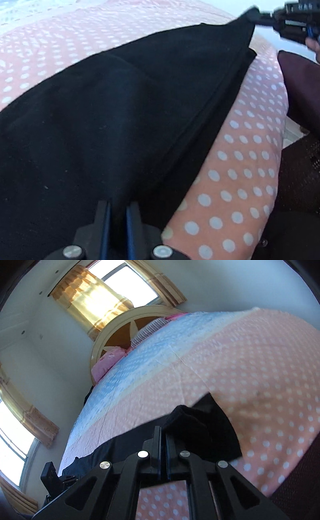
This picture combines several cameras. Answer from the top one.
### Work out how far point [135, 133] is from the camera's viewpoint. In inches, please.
Around 6.3 in.

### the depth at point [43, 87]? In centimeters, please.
Estimated at 18.1 cm.

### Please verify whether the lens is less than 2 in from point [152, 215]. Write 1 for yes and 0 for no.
0

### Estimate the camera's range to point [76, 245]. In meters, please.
That's 0.072 m.

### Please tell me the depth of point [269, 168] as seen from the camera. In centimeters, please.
Approximately 21.0 cm.

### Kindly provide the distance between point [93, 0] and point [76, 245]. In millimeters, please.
Roughly 612 mm.

